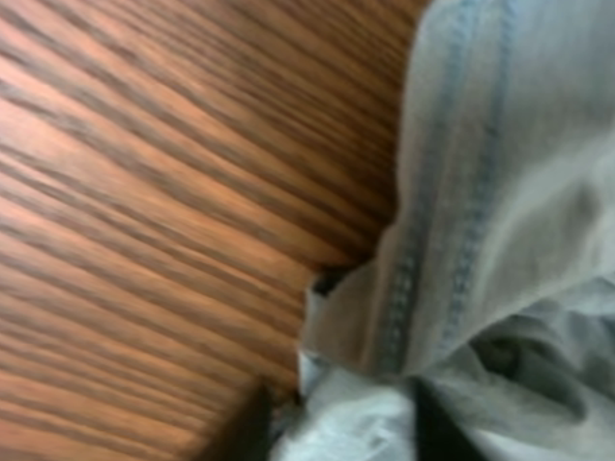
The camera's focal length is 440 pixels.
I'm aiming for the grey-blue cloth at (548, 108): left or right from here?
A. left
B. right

B.

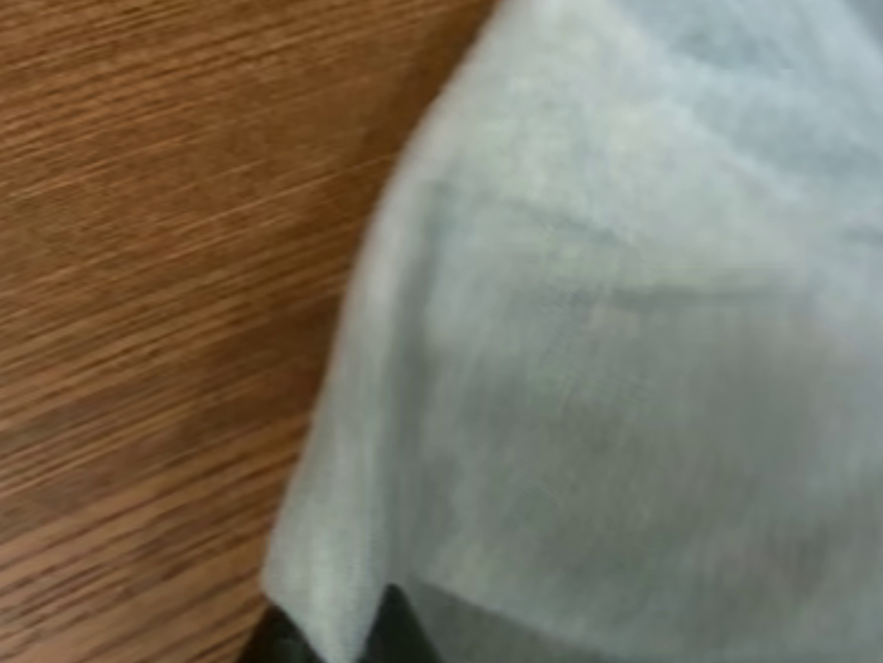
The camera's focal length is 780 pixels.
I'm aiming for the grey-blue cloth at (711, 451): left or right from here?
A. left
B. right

B.

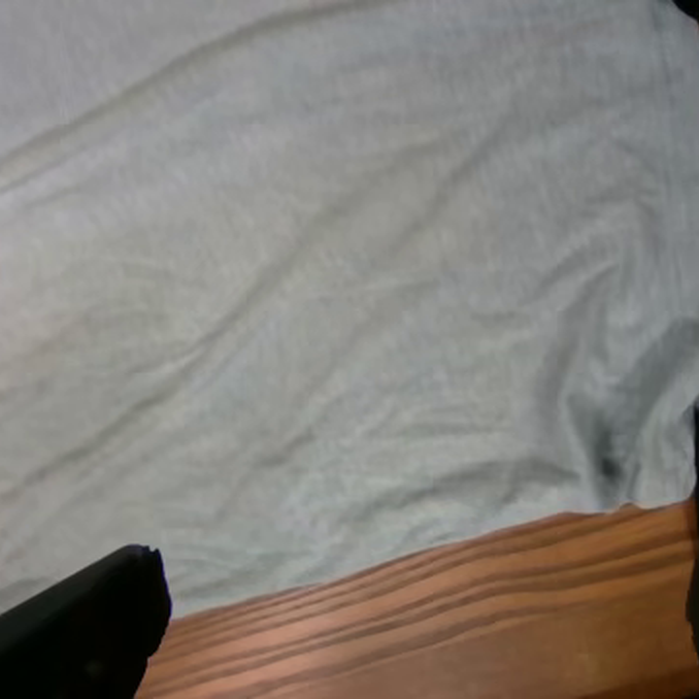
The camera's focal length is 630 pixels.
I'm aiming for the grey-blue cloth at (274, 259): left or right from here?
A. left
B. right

A.

